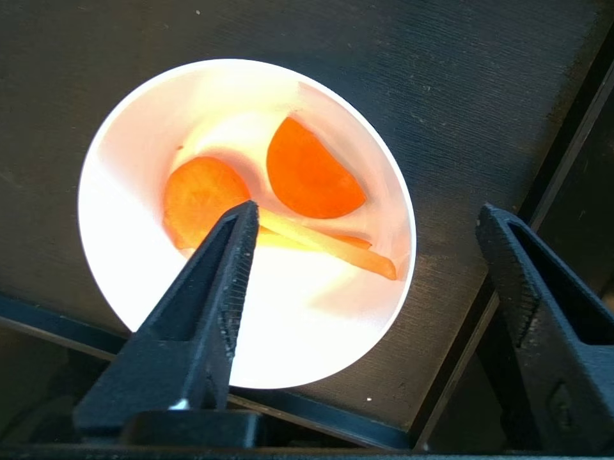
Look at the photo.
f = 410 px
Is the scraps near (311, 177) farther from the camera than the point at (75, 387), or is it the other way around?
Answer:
point at (75, 387)
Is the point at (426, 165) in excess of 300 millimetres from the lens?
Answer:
Nope.
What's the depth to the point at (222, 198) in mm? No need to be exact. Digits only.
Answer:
182
